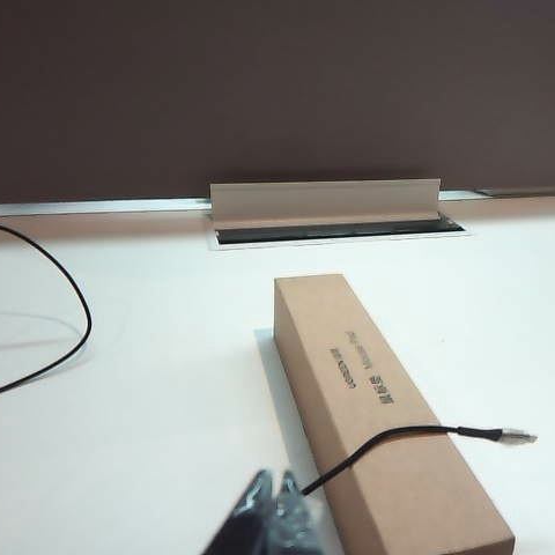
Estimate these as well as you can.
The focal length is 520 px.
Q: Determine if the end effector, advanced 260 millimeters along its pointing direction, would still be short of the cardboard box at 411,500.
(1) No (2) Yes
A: 1
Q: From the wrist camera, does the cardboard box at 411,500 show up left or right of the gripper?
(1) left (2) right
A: 2
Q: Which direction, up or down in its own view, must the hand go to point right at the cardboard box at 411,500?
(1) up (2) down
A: 2
